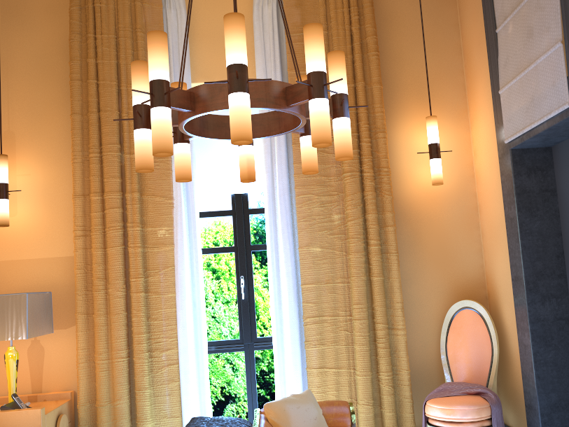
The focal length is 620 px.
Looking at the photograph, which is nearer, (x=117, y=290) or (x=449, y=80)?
(x=117, y=290)

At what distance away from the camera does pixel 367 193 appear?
15.4 feet

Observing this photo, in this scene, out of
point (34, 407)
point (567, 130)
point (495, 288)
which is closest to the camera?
point (567, 130)

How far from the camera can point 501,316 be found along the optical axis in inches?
181

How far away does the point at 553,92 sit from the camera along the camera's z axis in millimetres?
3464

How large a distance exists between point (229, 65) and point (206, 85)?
26 cm

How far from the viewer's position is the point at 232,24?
252 centimetres

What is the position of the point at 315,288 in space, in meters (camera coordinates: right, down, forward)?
(0.23, 0.56, 4.67)

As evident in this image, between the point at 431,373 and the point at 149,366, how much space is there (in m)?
2.14

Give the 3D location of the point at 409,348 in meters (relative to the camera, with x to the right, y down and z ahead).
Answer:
(0.97, 1.05, 4.78)

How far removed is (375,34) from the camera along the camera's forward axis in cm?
486

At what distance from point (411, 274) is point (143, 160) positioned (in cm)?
264

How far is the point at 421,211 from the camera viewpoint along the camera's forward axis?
4.91 m

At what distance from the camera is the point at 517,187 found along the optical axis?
13.5 feet

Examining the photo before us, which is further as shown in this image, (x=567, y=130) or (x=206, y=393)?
(x=206, y=393)

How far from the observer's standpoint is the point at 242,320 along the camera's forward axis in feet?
16.4

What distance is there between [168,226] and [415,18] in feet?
8.58

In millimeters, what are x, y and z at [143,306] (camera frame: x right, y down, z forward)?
(-1028, 684, 4559)

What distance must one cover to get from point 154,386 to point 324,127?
276cm

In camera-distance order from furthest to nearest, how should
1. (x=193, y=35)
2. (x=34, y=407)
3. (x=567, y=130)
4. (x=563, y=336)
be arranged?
(x=193, y=35) → (x=34, y=407) → (x=563, y=336) → (x=567, y=130)

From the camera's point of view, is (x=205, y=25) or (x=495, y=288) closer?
(x=495, y=288)

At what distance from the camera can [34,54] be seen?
16.2 feet

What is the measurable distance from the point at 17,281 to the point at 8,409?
42.1 inches
